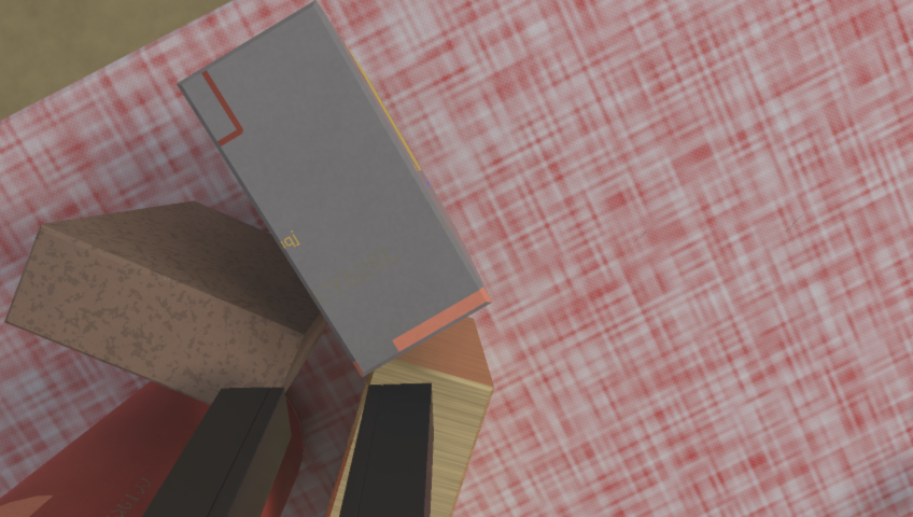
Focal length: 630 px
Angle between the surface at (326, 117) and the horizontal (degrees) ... 0
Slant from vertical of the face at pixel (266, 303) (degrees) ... 0
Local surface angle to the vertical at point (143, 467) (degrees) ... 0
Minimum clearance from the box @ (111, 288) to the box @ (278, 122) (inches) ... 0.3
